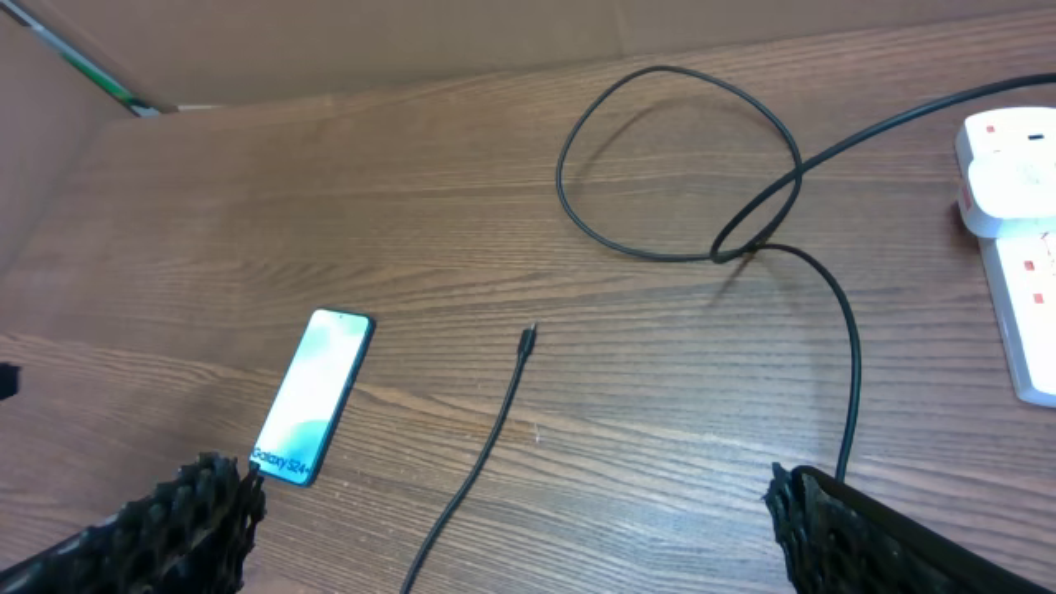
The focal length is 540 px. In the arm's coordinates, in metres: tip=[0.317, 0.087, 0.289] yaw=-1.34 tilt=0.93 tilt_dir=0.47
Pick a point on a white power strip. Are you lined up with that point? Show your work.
White power strip: at (1007, 139)
Going straight down, the gripper lands at: (666, 543)
Offset right in the image ≈ 0.256 m
Offset up in the image ≈ 0.246 m
Image right, in the arm's axes = (cos(yaw), sin(yaw)) = (cos(-1.34), sin(-1.34)) = (0.229, -0.973)
Image up, in the arm's axes = (-sin(yaw), cos(yaw)) = (0.973, 0.229)
Move = offset right * image right + offset up * image up = 0.256 * (0.229, -0.973) + 0.246 * (0.973, 0.229) = (0.298, -0.193) m
Target = tip + move = (0.317, 0.087) + (0.298, -0.193) = (0.615, -0.106) m
Length of the move = sqrt(0.298^2 + (-0.193)^2) = 0.355 m
Lined up (within 0.02 m)? 0.355 >= 0.02, so no
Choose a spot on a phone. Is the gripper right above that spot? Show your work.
Phone: at (299, 428)
Going straight down, the gripper lands at: (666, 543)
Offset right in the image ≈ -0.307 m
Offset up in the image ≈ 0.095 m
Image right, in the arm's axes = (cos(yaw), sin(yaw)) = (cos(-1.34), sin(-1.34)) = (0.229, -0.973)
Image up, in the arm's axes = (-sin(yaw), cos(yaw)) = (0.973, 0.229)
Move = offset right * image right + offset up * image up = -0.307 * (0.229, -0.973) + 0.095 * (0.973, 0.229) = (0.022, 0.320) m
Target = tip + move = (0.317, 0.087) + (0.022, 0.320) = (0.339, 0.407) m
Length of the move = sqrt(0.022^2 + 0.320^2) = 0.321 m
Lined up (within 0.02 m)? 0.321 >= 0.02, so no
